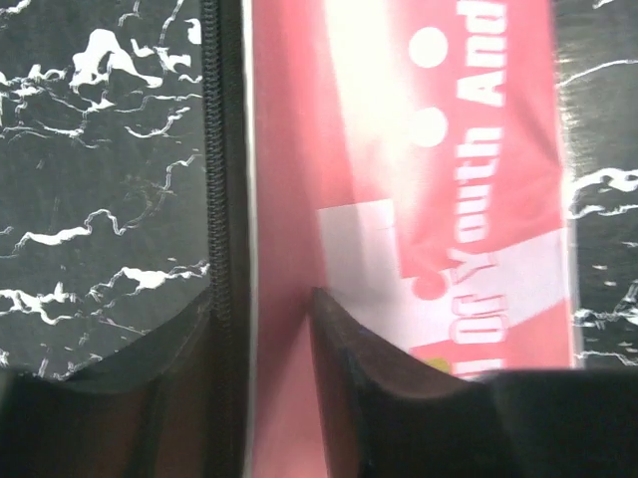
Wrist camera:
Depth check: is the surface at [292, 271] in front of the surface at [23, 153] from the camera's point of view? Yes.
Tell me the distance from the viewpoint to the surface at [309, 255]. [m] 0.158 m.
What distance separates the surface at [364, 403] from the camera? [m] 0.067 m.
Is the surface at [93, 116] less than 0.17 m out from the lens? No.
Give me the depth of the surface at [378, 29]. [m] 0.161 m.
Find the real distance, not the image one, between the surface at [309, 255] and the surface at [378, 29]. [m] 0.086 m.
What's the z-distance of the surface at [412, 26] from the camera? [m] 0.161 m.
